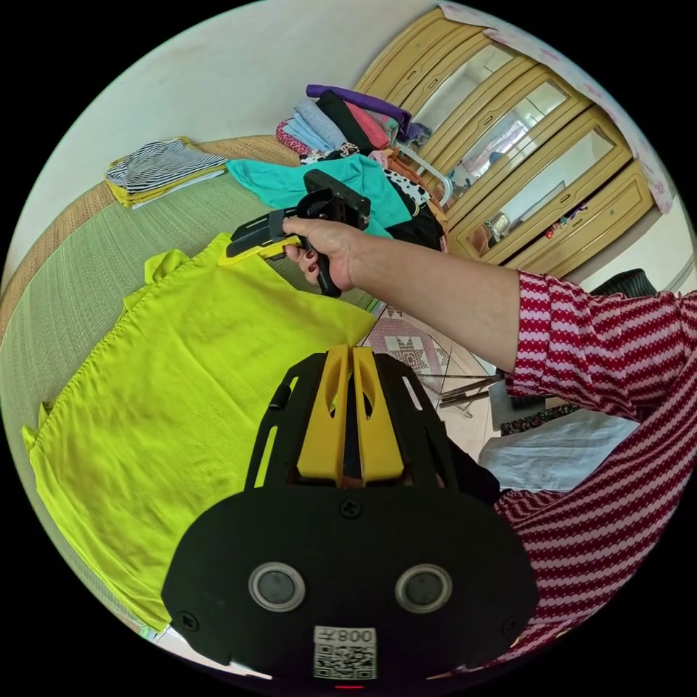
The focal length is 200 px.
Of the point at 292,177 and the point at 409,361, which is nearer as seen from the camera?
the point at 292,177

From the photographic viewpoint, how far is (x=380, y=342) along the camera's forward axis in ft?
3.803

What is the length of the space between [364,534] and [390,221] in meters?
0.711

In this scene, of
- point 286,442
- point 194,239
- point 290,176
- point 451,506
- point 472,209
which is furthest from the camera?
point 472,209

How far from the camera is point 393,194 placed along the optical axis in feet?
1.834

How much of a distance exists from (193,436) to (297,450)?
255mm

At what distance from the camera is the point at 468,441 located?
1.296m

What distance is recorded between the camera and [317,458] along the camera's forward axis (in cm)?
6.5

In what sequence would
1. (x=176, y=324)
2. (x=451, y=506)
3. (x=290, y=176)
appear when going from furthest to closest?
(x=290, y=176)
(x=176, y=324)
(x=451, y=506)

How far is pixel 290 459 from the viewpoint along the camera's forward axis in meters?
0.064

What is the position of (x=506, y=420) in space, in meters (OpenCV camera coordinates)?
(0.685, 0.289, 0.712)

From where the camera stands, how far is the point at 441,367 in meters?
1.321

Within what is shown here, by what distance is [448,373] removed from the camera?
52.63 inches

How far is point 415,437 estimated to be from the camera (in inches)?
2.83

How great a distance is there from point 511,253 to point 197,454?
1.784 m

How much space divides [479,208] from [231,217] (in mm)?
1526

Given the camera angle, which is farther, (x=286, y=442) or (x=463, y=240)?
(x=463, y=240)

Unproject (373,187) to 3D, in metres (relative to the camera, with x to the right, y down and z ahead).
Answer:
(0.076, -0.565, 0.548)

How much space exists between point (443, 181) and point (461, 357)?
125.1 centimetres

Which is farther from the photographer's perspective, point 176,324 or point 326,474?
point 176,324

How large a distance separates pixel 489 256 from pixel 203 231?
159.9cm

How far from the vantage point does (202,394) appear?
9.38 inches

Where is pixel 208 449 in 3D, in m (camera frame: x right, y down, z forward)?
(-0.189, 0.125, 0.214)
